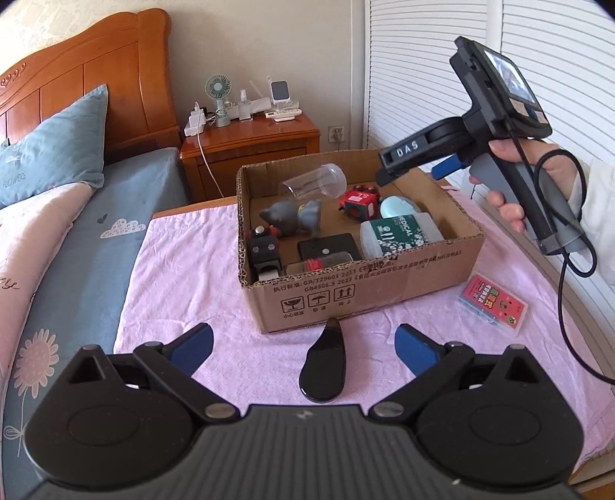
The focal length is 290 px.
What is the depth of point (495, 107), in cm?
14.4
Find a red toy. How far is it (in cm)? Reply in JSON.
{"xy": [359, 202], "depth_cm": 36.7}
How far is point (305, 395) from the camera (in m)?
0.226
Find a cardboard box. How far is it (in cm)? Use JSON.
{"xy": [285, 302], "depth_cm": 24.8}
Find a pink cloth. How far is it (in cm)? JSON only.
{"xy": [184, 284], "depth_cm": 33.6}
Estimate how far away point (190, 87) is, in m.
0.978
